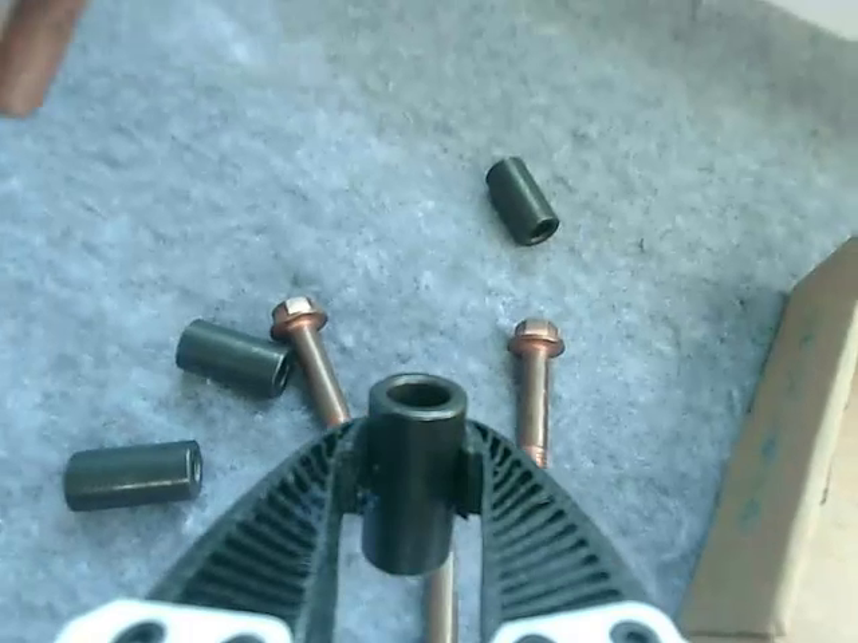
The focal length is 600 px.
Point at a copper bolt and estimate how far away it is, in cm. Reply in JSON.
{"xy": [299, 320], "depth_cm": 20.7}
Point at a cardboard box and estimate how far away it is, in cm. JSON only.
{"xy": [775, 576], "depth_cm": 15.0}
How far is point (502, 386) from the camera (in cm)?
21.9
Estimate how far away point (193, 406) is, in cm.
20.1
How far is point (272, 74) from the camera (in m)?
0.278
